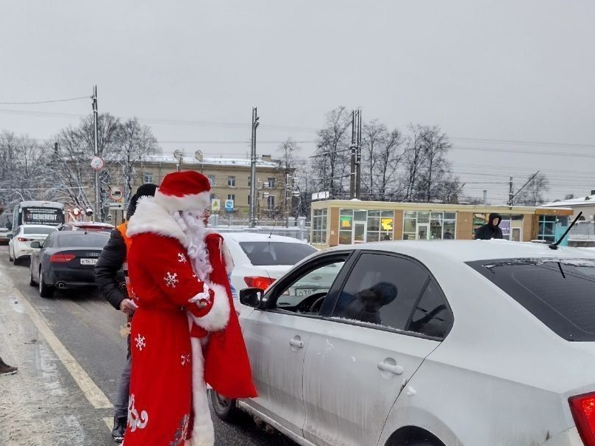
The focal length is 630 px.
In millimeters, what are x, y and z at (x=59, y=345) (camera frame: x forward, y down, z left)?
(7917, 1589, 3105)

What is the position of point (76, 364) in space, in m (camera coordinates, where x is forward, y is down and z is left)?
(6.82, 1.59, 2.48)

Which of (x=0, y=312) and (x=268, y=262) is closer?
(x=268, y=262)

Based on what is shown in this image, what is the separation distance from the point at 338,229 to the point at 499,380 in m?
36.7

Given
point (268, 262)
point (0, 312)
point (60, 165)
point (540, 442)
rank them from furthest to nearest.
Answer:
point (60, 165)
point (0, 312)
point (268, 262)
point (540, 442)

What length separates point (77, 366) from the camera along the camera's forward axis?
6.71 m

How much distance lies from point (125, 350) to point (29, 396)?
85.8 inches

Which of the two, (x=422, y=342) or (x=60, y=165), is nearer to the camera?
(x=422, y=342)

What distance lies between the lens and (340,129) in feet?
206

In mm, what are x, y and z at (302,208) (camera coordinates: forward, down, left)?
(67034, -1481, -418)

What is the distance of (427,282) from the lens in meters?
3.17

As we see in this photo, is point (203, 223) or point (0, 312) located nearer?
point (203, 223)

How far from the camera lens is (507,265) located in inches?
123

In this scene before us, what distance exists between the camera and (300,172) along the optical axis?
70.1 m

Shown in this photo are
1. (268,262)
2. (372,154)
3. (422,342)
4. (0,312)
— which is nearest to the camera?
(422,342)

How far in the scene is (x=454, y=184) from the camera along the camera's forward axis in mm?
67323

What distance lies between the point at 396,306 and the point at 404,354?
15.4 inches

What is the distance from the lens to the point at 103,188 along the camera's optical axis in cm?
5622

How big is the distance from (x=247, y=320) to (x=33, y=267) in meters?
11.9

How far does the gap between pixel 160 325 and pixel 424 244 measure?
147 cm

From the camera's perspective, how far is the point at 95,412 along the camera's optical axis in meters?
5.07

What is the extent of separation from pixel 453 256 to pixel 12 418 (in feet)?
12.3

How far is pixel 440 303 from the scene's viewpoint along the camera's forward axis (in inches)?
119
